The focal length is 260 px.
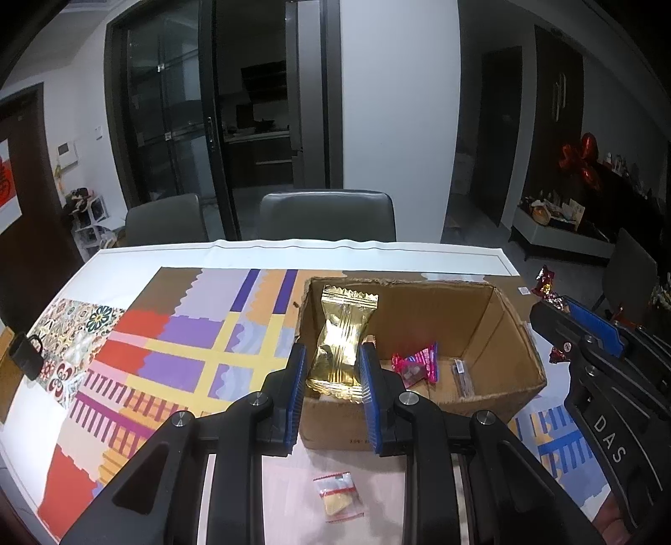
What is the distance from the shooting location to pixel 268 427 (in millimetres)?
67

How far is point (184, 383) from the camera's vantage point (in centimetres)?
33.3

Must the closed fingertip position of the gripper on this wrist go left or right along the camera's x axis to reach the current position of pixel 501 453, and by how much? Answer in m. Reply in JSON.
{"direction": "right", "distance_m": 0.048}

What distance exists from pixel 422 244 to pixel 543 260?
2191mm

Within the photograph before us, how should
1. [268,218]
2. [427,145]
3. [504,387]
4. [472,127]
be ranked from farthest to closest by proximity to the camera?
[472,127], [427,145], [268,218], [504,387]

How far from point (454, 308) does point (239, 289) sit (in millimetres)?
408

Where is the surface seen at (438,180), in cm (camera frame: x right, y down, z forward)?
(56.7, -56.3, 121.9)

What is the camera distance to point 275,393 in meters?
0.08

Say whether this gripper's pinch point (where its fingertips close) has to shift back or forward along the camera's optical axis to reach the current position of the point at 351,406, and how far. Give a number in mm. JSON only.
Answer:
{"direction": "forward", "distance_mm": 37}

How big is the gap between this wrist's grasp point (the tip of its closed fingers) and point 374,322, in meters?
0.19

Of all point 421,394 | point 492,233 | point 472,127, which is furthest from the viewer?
point 472,127

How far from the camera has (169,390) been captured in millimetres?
320

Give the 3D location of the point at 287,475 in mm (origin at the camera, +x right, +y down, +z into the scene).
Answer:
(-52, 223, 240)

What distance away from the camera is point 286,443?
0.06 meters

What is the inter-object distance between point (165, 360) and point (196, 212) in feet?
1.81

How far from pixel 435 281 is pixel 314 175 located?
1316 millimetres

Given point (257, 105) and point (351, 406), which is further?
point (257, 105)

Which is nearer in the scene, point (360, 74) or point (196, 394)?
point (196, 394)

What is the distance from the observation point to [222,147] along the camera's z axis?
1281mm

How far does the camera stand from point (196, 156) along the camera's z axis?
1303 millimetres

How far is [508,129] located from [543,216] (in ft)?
3.65

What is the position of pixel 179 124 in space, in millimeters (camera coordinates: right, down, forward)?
(-943, -994, 1156)

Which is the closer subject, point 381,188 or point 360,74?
point 360,74

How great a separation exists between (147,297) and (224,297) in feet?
0.70

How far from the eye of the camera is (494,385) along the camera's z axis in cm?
25.2

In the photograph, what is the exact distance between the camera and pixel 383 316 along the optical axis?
0.31 meters

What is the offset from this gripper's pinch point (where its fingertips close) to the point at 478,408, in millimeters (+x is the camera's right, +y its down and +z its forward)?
(119, 65, 38)
